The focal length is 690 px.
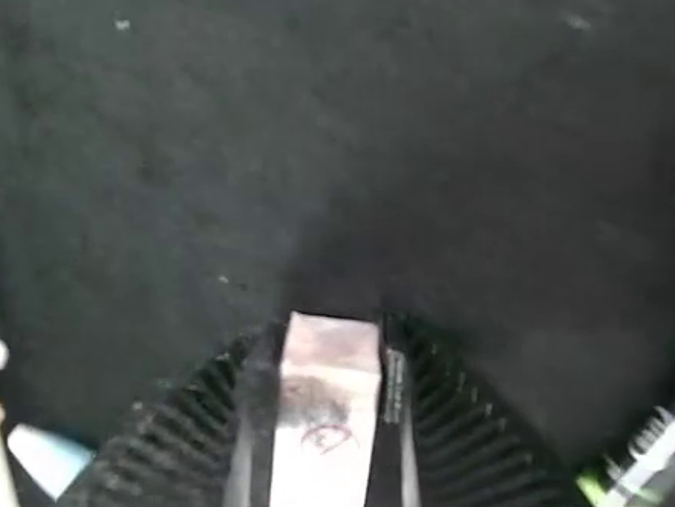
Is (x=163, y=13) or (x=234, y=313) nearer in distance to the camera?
(x=163, y=13)

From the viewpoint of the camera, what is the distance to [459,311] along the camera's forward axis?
4.82 inches

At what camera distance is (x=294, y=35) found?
0.327ft

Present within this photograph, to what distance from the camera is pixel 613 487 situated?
133 millimetres

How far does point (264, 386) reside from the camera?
11.4 cm

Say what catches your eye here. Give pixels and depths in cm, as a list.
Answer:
- black bench [498, 75]: 10.0 cm
- small pale block [322, 460]: 12.4 cm

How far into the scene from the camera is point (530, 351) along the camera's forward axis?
125mm

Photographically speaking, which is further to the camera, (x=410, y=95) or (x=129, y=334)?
(x=129, y=334)

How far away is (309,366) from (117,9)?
61 mm

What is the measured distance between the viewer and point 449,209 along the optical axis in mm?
112

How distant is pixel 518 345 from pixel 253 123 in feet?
0.201

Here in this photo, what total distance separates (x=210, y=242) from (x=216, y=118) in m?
0.023

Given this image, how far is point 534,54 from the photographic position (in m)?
0.097

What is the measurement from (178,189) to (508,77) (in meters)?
0.055

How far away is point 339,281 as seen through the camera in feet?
0.399

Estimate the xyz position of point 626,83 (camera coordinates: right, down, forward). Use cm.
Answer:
(4.1, -2.4, 9.8)

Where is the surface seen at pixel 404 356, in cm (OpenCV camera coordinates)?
(1.1, 1.7, 11.4)
